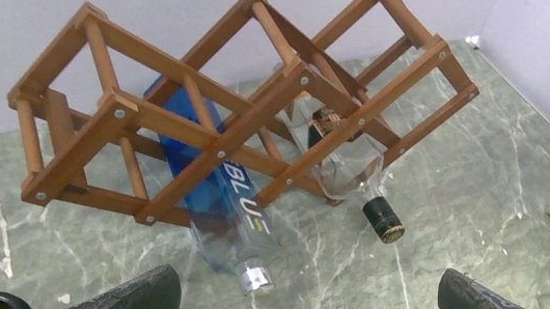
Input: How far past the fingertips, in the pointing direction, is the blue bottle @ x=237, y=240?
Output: 18.1 cm
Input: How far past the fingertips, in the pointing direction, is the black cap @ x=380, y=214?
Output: 23.3 cm
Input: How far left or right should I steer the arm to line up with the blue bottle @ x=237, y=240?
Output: left by 8.2 cm
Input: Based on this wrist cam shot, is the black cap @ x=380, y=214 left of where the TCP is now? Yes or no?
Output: no
